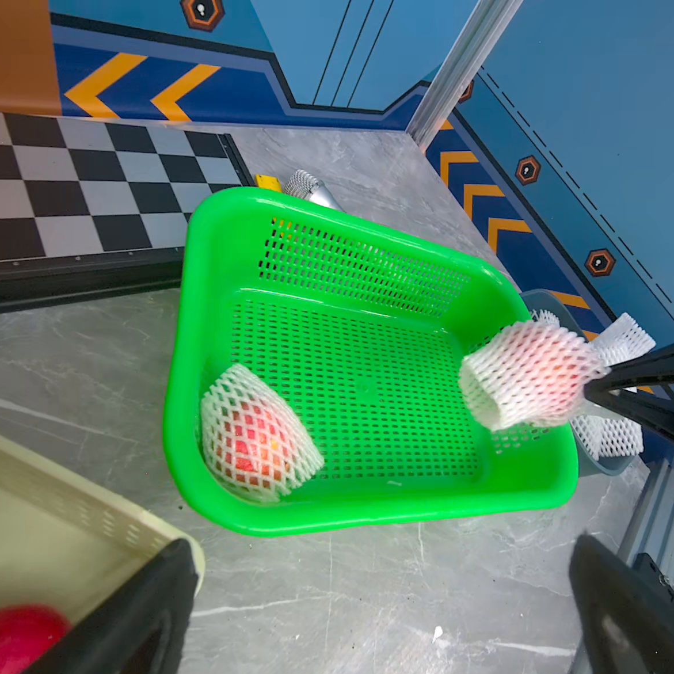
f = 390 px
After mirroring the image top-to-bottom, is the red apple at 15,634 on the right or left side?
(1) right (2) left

(2)

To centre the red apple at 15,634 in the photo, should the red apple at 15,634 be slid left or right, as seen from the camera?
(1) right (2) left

(1)

